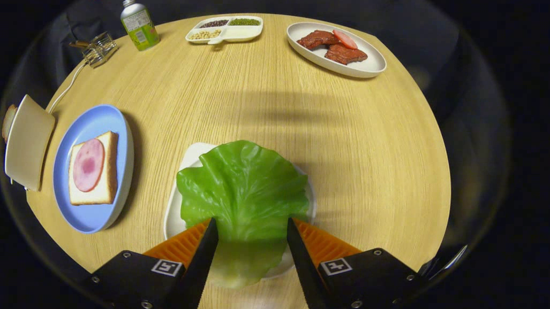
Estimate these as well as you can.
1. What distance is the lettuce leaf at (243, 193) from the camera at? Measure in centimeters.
14.2 cm
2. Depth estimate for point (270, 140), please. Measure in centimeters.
19.2 cm
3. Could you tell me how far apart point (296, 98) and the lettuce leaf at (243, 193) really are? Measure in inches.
5.9 in
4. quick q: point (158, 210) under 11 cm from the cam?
nope
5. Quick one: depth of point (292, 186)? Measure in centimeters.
15.2 cm
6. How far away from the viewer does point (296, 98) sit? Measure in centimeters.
21.4 cm
